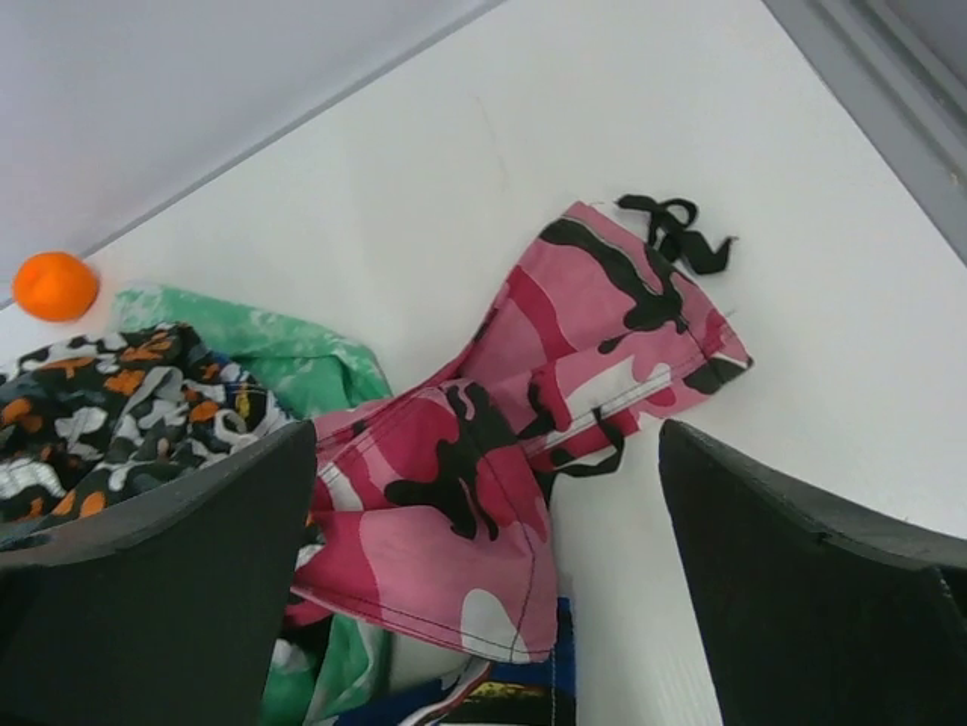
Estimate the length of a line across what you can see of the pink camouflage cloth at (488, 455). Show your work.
Actual span ≈ 26.9 cm
Opposite edges: (372, 622), (640, 239)
Apparent span = √((640 − 372)² + (622 − 239)²) = 467 px
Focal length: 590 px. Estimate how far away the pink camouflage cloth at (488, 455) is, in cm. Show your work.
Distance = focal length × actual span / apparent span = 590 × 26.9 / 467 = 34.0 cm
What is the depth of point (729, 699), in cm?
10.7
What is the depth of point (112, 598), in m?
0.070
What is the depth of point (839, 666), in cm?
7.3
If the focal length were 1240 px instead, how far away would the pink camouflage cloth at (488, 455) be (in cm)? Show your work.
Distance = focal length × actual span / apparent span = 1240 × 26.9 / 467 = 71.4 cm
